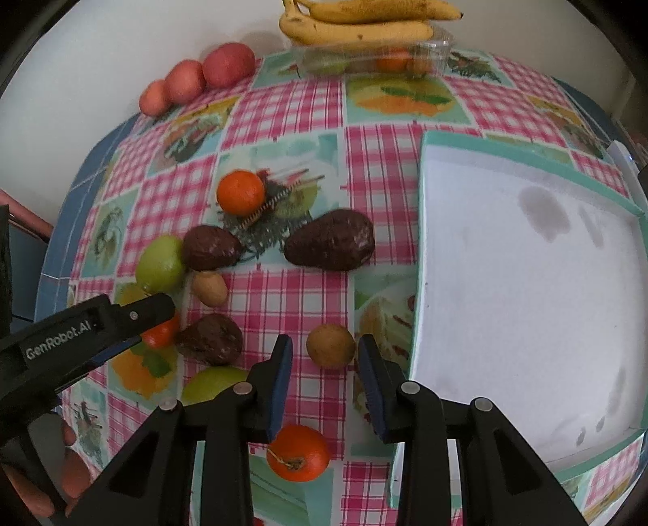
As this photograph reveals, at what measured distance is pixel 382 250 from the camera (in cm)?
15.2

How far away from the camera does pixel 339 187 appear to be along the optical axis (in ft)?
0.561

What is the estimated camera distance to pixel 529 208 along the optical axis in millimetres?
134

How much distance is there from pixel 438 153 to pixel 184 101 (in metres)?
0.370

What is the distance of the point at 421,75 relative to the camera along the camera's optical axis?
0.617 feet

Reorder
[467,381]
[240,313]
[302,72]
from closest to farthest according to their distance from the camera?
[467,381] < [240,313] < [302,72]

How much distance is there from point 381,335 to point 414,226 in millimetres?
74

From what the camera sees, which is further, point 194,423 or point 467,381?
point 467,381

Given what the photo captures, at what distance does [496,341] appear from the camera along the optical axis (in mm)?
119

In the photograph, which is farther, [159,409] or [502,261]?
[502,261]

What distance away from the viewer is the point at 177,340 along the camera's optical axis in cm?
14.4

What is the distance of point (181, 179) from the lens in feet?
0.693

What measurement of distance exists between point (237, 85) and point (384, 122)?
0.788 feet

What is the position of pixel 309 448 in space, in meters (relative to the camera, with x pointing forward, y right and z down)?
(0.106, -0.007, 0.088)

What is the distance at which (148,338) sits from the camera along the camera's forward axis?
14.1 cm

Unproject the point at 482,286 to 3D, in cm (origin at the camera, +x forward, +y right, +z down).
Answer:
(13.0, 9.8, 0.5)
